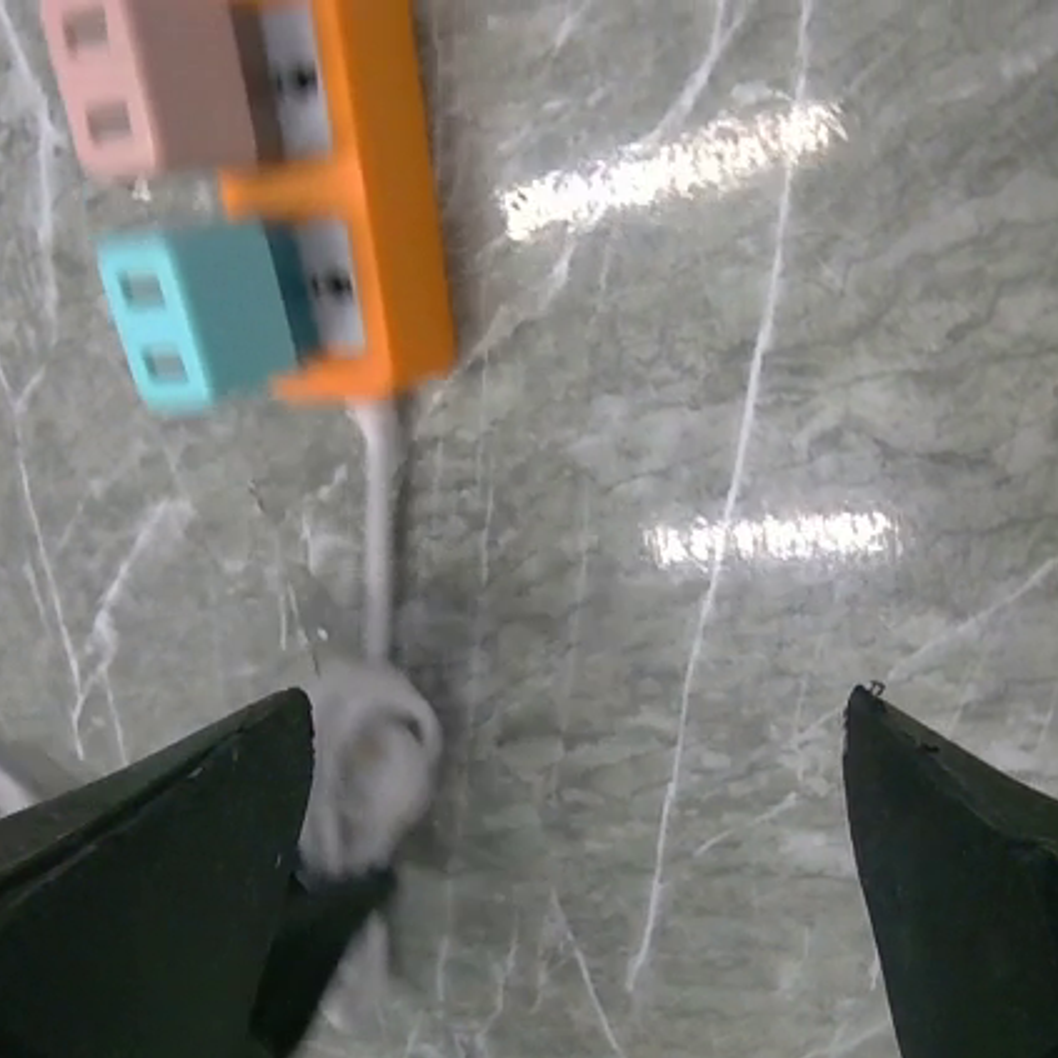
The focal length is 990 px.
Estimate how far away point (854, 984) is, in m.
0.321
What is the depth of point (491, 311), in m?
0.279
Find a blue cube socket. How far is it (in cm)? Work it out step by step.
Pixel: (213, 318)
Opposite edges: (119, 331), (303, 294)
Apparent size = √((303 − 119)² + (331 − 294)²) = 188 px
Physical size ≈ 4.7 cm
Distance = focal length × physical size ÷ apparent size = 990 × 4.7 ÷ 188 = 24.8 cm
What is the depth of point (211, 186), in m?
0.302
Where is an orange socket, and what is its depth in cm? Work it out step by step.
Pixel: (373, 186)
Opposite edges: (229, 210), (435, 184)
Apparent size = √((435 − 229)² + (210 − 184)²) = 208 px
Physical size ≈ 5.5 cm
Distance = focal length × physical size ÷ apparent size = 990 × 5.5 ÷ 208 = 26.2 cm
